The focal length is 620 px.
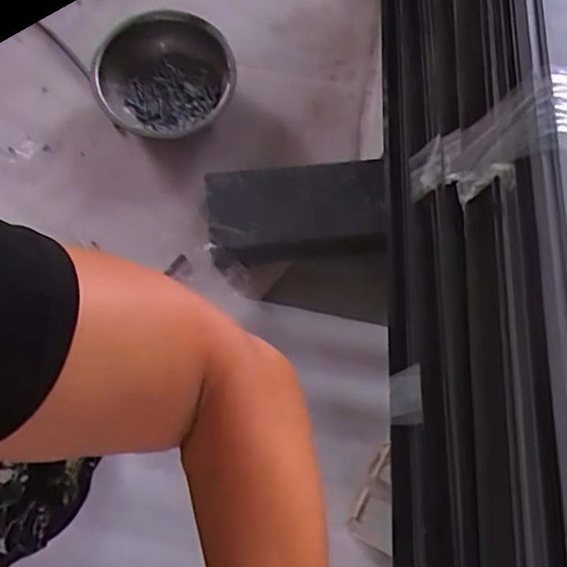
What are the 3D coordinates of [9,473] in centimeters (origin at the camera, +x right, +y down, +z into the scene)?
(-13.2, 9.2, 30.1)

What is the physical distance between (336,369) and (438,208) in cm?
26.3

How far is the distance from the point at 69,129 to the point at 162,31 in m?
0.180

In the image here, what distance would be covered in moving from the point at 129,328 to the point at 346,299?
501mm

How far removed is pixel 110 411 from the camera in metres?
0.274

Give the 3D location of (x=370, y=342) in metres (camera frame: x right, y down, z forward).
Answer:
(0.105, 0.071, 0.750)

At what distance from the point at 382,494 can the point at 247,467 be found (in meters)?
0.396

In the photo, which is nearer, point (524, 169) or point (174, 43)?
point (524, 169)

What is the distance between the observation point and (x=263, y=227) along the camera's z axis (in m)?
0.754

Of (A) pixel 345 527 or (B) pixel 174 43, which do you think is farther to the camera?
(B) pixel 174 43

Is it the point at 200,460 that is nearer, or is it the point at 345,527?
the point at 200,460

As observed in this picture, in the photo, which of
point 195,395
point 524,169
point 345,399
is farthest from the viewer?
point 345,399

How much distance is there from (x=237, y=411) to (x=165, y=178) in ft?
1.811

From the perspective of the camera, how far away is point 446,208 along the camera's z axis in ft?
1.782

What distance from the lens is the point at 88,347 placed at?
0.262 metres

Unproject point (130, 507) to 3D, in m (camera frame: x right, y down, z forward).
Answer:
(-0.166, 0.244, 0.679)

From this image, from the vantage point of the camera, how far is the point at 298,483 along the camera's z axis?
304 mm

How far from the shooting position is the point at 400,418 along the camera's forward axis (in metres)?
0.567

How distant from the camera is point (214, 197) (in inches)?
29.42

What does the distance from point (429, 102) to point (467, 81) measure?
0.151 metres

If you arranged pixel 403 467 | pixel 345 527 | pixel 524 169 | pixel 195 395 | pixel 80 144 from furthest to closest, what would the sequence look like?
pixel 80 144 → pixel 345 527 → pixel 403 467 → pixel 524 169 → pixel 195 395

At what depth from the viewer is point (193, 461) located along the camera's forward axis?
311mm

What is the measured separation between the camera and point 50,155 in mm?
826
